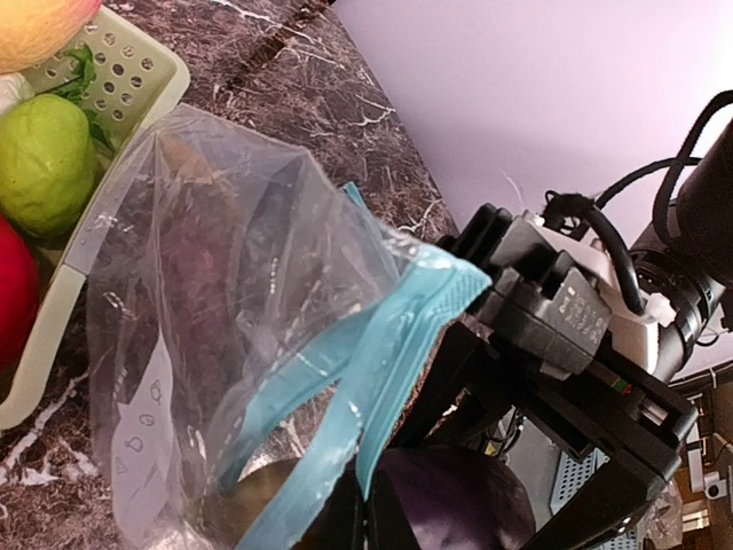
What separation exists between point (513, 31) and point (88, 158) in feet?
2.205

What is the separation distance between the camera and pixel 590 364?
0.122 meters

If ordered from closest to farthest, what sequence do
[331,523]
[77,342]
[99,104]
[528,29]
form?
1. [331,523]
2. [77,342]
3. [99,104]
4. [528,29]

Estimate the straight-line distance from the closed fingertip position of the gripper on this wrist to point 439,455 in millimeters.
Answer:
49

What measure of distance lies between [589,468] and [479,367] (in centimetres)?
67.4

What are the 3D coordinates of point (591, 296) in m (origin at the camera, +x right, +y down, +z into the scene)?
(0.056, 0.005, 0.082)

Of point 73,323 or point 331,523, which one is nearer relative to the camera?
point 331,523

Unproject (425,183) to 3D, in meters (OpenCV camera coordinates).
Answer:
(0.110, -0.148, 0.609)

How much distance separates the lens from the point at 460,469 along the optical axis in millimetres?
126

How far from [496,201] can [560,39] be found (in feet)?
1.044

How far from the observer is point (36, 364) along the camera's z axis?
0.097 m

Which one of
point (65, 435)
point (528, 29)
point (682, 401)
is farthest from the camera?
point (528, 29)

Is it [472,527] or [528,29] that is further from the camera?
[528,29]

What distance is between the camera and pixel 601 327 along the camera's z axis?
9.0 cm

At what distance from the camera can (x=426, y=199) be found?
584 mm

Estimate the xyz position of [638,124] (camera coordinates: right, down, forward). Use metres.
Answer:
(0.464, -0.251, 0.498)

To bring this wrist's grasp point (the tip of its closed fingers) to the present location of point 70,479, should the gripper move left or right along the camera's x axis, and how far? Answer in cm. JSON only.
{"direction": "left", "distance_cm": 14.9}

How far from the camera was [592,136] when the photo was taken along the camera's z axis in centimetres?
54.8

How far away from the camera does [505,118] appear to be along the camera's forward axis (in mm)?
614

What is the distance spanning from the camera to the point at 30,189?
12.9 cm

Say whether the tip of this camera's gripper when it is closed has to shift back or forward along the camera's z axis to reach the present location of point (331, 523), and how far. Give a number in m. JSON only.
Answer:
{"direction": "back", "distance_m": 0.026}

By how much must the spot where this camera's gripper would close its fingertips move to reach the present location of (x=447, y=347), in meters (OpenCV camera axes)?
(0.037, -0.023, 0.073)

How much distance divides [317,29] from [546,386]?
1.984 feet

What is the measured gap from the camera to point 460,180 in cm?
69.4

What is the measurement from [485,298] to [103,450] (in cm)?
20.2

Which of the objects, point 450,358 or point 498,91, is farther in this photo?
point 498,91
